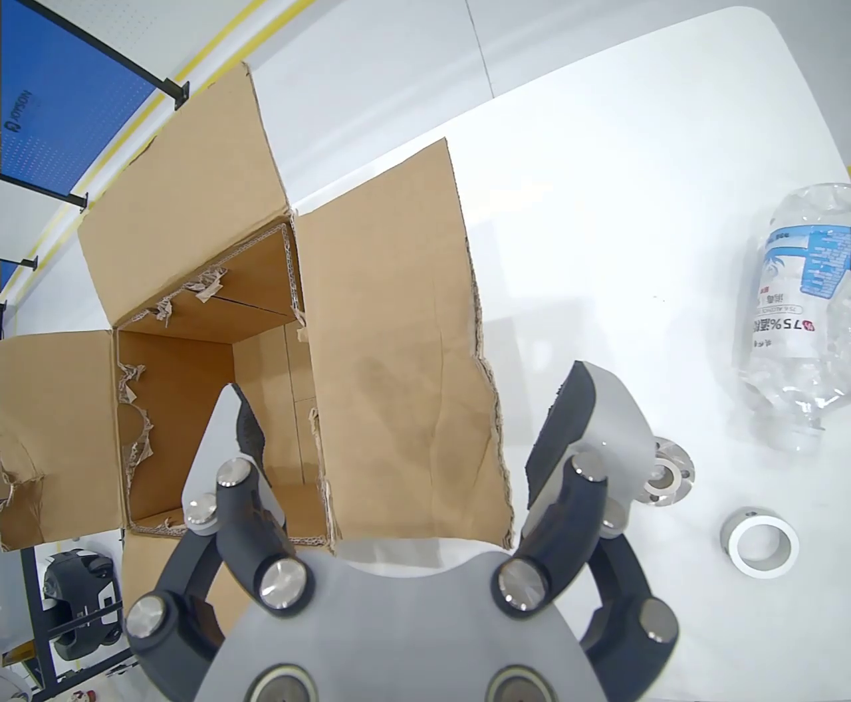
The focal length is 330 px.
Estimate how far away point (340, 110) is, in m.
1.231
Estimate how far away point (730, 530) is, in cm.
23.8
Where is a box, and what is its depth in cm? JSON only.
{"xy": [379, 417], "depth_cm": 19.5}
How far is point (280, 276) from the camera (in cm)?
31.8
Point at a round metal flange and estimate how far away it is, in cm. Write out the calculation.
Pixel: (672, 478)
Edges: (660, 506), (679, 445)
Size in pixels = √((679 - 660)² + (506 - 445)²) = 64 px
Real size ≈ 5.2 cm
Distance = focal length × real size / size in pixels = 330 × 5.2 / 64 = 26.8 cm
